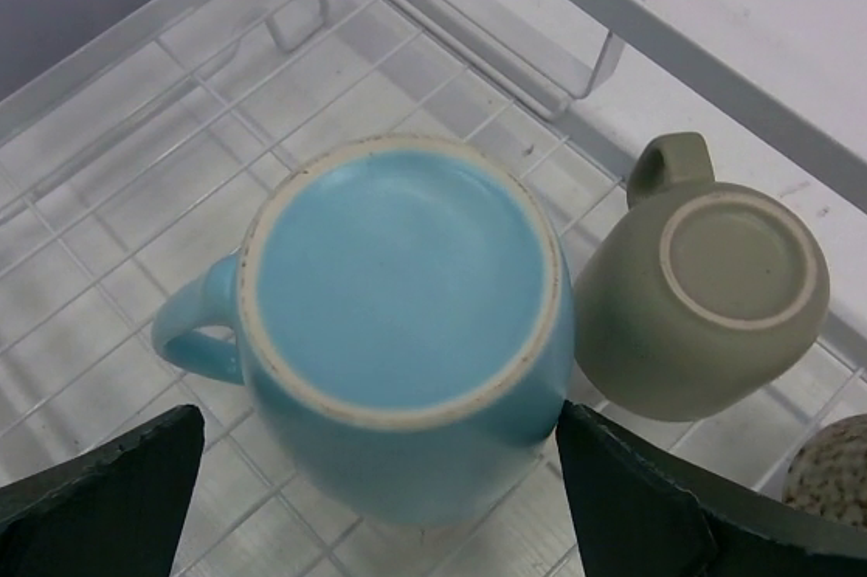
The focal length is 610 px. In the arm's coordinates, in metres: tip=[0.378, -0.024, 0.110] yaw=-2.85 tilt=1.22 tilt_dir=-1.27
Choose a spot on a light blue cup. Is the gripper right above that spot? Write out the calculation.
Light blue cup: at (405, 309)
Spot straight below the gripper: (373, 453)
Offset right in the picture ≈ 0.009 m
Offset up in the picture ≈ 0.012 m
Picture right, in the arm's axes = (cos(yaw), sin(yaw)) = (cos(-2.85), sin(-2.85)) = (-0.958, -0.287)
Picture up, in the arm's axes = (-sin(yaw), cos(yaw)) = (0.287, -0.958)
Move = offset right × picture right + offset up × picture up = 0.009 × (-0.958, -0.287) + 0.012 × (0.287, -0.958) = (-0.005, -0.014) m
Target = tip + move = (0.378, -0.024) + (-0.005, -0.014) = (0.373, -0.038) m
Distance to move = √((-0.005)² + (-0.014)²) = 0.015 m
Lined up (within 0.02 m)? 0.015 < 0.02, so yes
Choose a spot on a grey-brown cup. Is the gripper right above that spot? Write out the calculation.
Grey-brown cup: at (708, 295)
Spot straight below the gripper: (373, 453)
Offset right in the picture ≈ 0.085 m
Offset up in the picture ≈ 0.038 m
Picture right, in the arm's axes = (cos(yaw), sin(yaw)) = (cos(-2.85), sin(-2.85)) = (-0.958, -0.287)
Picture up, in the arm's axes = (-sin(yaw), cos(yaw)) = (0.287, -0.958)
Move = offset right × picture right + offset up × picture up = 0.085 × (-0.958, -0.287) + 0.038 × (0.287, -0.958) = (-0.071, -0.061) m
Target = tip + move = (0.378, -0.024) + (-0.071, -0.061) = (0.307, -0.085) m
Distance to move = √((-0.071)² + (-0.061)²) = 0.094 m
Lined up (within 0.02 m)? 0.094 ≥ 0.02, so no
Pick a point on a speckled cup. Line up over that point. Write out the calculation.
Speckled cup: at (847, 466)
Spot straight below the gripper: (373, 453)
Offset right in the picture ≈ 0.128 m
Offset up in the picture ≈ -0.001 m
Picture right, in the arm's axes = (cos(yaw), sin(yaw)) = (cos(-2.85), sin(-2.85)) = (-0.958, -0.287)
Picture up, in the arm's axes = (-sin(yaw), cos(yaw)) = (0.287, -0.958)
Move = offset right × picture right + offset up × picture up = 0.128 × (-0.958, -0.287) + (-0.001) × (0.287, -0.958) = (-0.123, -0.036) m
Target = tip + move = (0.378, -0.024) + (-0.123, -0.036) = (0.255, -0.060) m
Distance to move = √((-0.123)² + (-0.036)²) = 0.128 m
Already lined up (within 0.02 m)? 0.128 ≥ 0.02, so no
